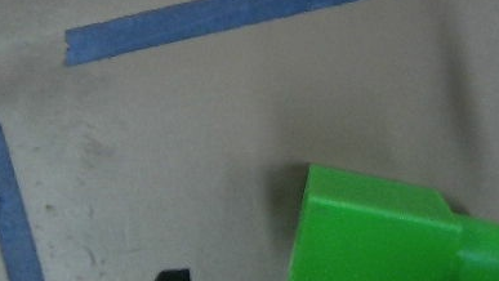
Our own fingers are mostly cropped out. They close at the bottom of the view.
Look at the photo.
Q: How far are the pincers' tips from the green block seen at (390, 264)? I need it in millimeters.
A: roughly 23mm
